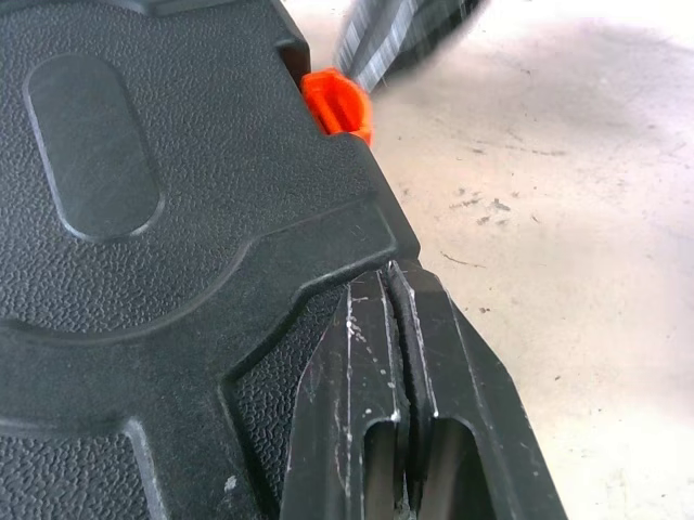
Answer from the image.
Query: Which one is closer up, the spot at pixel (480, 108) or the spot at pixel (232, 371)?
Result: spot at pixel (232, 371)
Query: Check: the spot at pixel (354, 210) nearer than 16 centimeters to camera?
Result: yes
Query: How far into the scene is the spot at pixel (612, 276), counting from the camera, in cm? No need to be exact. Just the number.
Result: 17
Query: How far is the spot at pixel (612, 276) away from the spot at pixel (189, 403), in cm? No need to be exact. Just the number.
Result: 17
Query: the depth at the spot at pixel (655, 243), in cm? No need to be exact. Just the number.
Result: 18
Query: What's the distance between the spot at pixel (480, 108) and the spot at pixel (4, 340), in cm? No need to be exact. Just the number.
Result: 19
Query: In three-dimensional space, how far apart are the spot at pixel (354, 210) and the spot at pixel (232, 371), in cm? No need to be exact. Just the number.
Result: 5
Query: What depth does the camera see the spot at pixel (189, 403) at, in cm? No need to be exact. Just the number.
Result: 8
